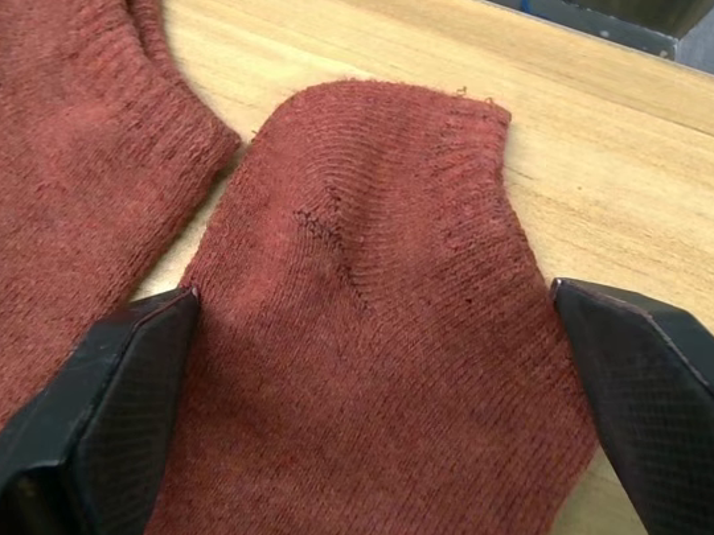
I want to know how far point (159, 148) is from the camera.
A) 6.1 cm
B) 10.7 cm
B
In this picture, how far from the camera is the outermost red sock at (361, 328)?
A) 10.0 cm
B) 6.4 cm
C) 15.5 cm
A
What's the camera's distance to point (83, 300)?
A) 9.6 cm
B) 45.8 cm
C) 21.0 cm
A
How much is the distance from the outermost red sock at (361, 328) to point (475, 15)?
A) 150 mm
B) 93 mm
B
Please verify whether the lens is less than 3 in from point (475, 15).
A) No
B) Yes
A
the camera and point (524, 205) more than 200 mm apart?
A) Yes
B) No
B
